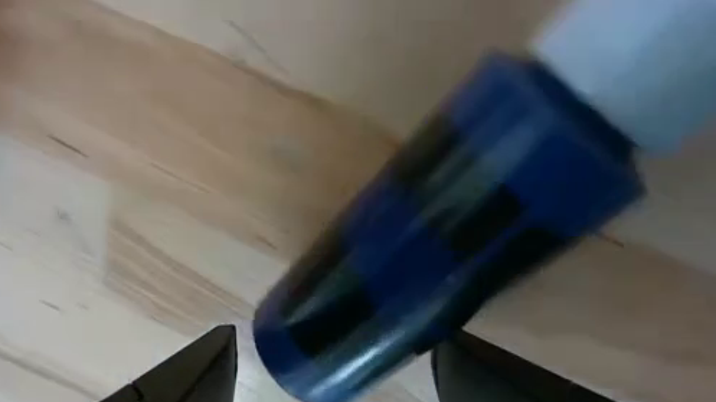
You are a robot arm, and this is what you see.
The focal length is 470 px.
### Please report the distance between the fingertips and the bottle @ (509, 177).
The gap is 5.5 cm.

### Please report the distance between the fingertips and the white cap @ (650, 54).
The gap is 7.7 cm.

